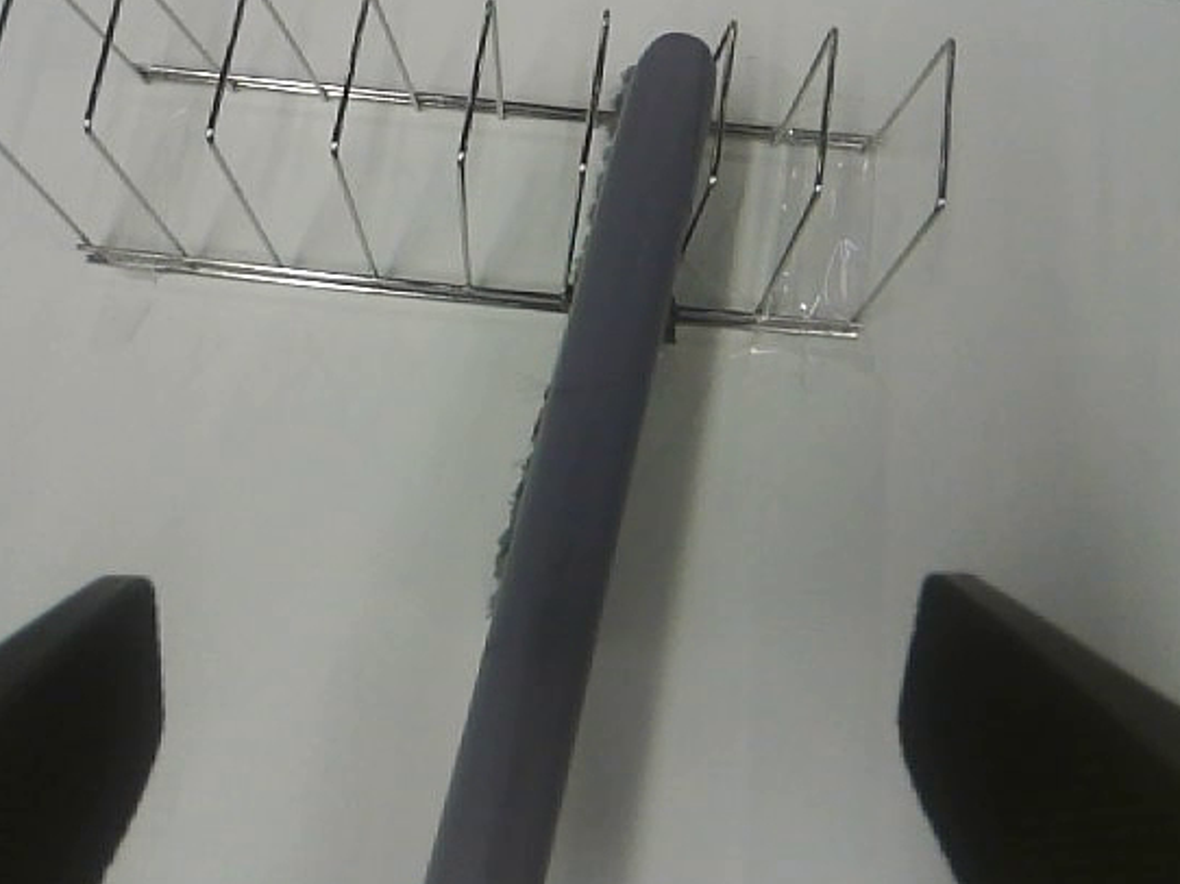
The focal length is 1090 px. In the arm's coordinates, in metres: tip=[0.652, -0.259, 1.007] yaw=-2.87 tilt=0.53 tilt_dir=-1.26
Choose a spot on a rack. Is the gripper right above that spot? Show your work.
Rack: at (826, 157)
Going straight down, the gripper lands at: (535, 595)
Gap right in the picture ≈ 0.116 m
Gap up in the picture ≈ 0.166 m
Picture right, in the arm's axes = (cos(yaw), sin(yaw)) = (cos(-2.87), sin(-2.87)) = (-0.963, -0.268)
Picture up, in the arm's axes = (-sin(yaw), cos(yaw)) = (0.268, -0.963)
Move = gap right × picture right + gap up × picture up = 0.116 × (-0.963, -0.268) + 0.166 × (0.268, -0.963) = (-0.067, -0.191) m
New position = tip + move = (0.652, -0.259) + (-0.067, -0.191) = (0.585, -0.450) m
Length of the move = √((-0.067)² + (-0.191)²) = 0.202 m
Lined up (within 0.02 m)? 0.202 ≥ 0.02, so no
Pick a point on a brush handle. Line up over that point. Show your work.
Brush handle: at (486, 869)
Going straight down, the gripper lands at: (535, 595)
Gap right in the picture ≈ -0.012 m
Gap up in the picture ≈ -0.061 m
Picture right, in the arm's axes = (cos(yaw), sin(yaw)) = (cos(-2.87), sin(-2.87)) = (-0.963, -0.268)
Picture up, in the arm's axes = (-sin(yaw), cos(yaw)) = (0.268, -0.963)
Move = gap right × picture right + gap up × picture up = -0.012 × (-0.963, -0.268) + (-0.061) × (0.268, -0.963) = (-0.005, 0.062) m
New position = tip + move = (0.652, -0.259) + (-0.005, 0.062) = (0.647, -0.197) m
Length of the move = √((-0.005)² + 0.062²) = 0.062 m
Lined up before moving (within 0.02 m)? 0.062 ≥ 0.02, so no
